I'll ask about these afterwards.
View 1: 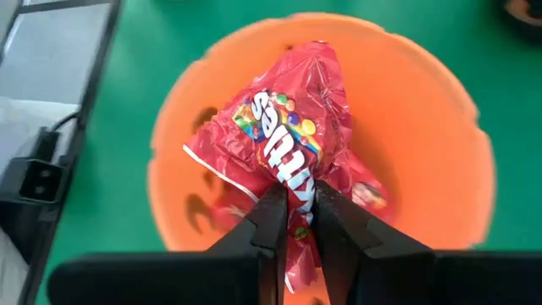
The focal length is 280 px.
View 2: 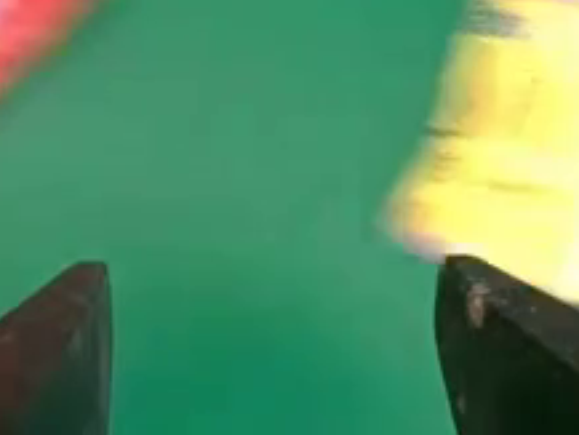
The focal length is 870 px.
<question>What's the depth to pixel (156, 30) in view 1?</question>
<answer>Estimated at 38.6 cm.</answer>
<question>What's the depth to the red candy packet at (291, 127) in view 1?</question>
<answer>10.5 cm or so.</answer>
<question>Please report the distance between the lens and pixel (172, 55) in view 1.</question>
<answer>Approximately 36.5 cm.</answer>
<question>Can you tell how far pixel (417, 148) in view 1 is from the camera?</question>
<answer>17.3 cm or so.</answer>
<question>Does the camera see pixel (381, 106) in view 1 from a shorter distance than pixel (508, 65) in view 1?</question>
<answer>Yes</answer>
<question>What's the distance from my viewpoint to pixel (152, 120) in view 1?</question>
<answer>That's 33.6 cm.</answer>
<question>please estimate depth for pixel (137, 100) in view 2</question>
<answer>It's roughly 21.1 cm from the lens.</answer>
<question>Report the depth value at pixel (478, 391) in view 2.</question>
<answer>About 9.8 cm.</answer>
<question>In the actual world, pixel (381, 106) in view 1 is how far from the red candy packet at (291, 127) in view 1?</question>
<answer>Around 12.1 cm, point to point.</answer>
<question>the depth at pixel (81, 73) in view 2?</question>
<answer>Roughly 21.0 cm from the viewpoint.</answer>
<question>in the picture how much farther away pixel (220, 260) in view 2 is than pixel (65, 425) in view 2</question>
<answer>Pixel (220, 260) in view 2 sits 12.7 cm further back.</answer>
